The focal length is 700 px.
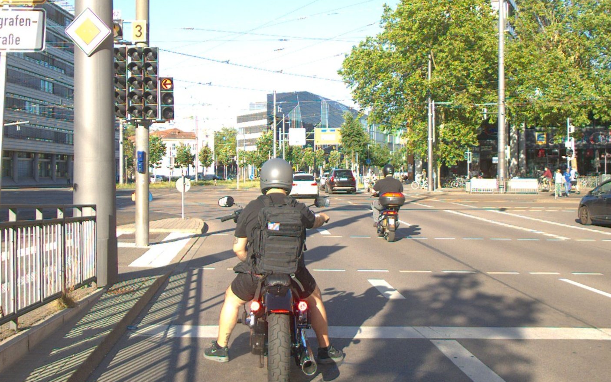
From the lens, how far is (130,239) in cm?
1508

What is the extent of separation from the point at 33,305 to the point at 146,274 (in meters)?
4.30

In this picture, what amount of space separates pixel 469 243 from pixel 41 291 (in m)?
11.7

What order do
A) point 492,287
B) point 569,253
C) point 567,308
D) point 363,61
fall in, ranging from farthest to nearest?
1. point 363,61
2. point 569,253
3. point 492,287
4. point 567,308

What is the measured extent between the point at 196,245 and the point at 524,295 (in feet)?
24.0

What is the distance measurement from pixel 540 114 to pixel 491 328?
194ft

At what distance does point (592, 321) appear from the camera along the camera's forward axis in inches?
301

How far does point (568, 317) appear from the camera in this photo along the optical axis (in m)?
7.78

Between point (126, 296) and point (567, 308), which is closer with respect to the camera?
point (126, 296)

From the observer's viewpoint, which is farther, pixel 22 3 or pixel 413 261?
pixel 413 261

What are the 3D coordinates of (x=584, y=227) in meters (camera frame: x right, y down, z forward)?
(8.07, 1.00, 20.71)

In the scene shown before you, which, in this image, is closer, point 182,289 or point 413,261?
point 182,289

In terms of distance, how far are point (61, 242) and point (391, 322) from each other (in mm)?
3439

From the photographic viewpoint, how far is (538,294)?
9296 millimetres

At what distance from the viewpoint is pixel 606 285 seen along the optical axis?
10.1 metres

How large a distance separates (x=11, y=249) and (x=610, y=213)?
54.6 ft

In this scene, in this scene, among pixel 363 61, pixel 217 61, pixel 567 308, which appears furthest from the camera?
pixel 363 61

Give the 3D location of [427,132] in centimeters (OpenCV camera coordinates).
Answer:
(1148, -526, 6651)

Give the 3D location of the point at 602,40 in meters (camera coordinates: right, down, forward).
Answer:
(25.86, -12.52, 61.95)

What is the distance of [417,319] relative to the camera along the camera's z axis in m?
7.51

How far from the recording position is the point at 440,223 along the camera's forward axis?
21.2 metres

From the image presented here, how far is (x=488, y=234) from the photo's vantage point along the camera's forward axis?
18.4 m

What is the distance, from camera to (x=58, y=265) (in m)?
6.54
